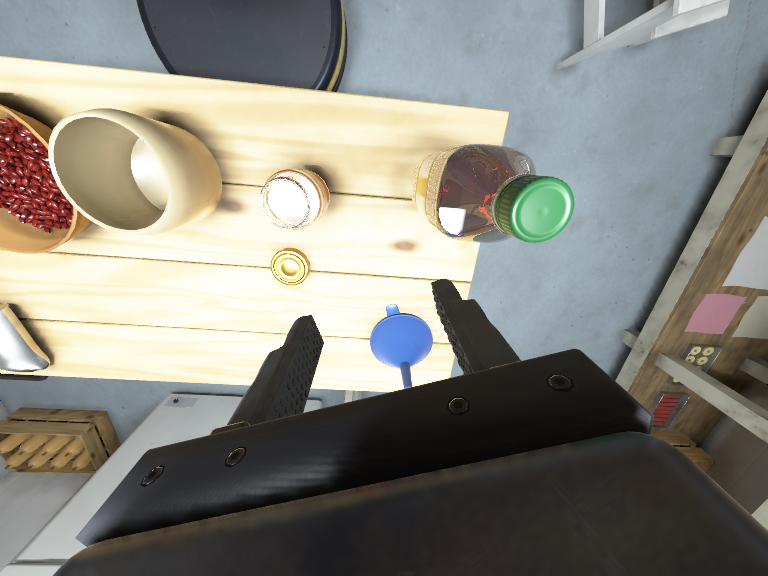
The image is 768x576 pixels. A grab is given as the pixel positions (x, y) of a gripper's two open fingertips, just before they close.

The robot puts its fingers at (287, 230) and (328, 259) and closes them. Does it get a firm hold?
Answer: No

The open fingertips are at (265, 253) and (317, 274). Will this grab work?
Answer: Yes

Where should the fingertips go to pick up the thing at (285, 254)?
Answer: [[270, 249], [311, 281]]

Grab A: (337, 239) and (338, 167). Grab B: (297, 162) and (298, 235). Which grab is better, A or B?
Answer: B

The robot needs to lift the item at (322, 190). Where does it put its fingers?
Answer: [[285, 163], [307, 232]]

